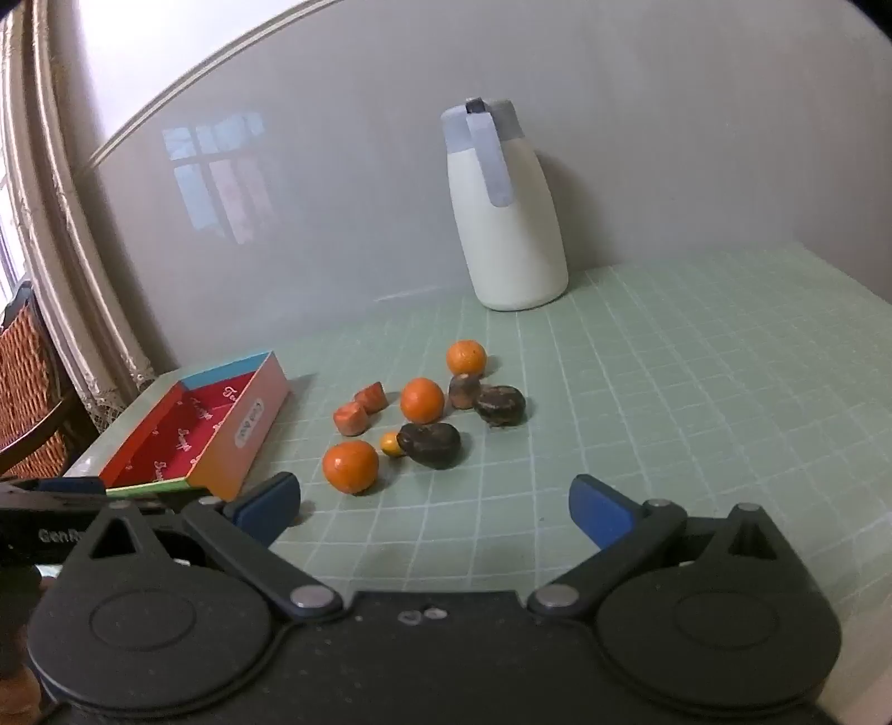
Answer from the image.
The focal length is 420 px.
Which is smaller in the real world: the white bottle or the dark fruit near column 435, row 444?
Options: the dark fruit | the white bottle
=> the dark fruit
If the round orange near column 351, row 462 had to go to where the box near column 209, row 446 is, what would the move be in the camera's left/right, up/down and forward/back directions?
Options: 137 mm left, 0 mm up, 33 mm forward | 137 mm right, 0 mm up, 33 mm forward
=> 137 mm left, 0 mm up, 33 mm forward
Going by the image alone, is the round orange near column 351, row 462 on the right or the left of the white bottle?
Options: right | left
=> left
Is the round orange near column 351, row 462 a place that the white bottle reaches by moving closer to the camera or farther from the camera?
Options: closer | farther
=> closer
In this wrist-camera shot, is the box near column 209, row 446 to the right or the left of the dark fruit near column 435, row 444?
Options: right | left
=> left
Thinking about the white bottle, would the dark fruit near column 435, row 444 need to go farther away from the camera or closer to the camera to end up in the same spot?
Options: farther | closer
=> farther
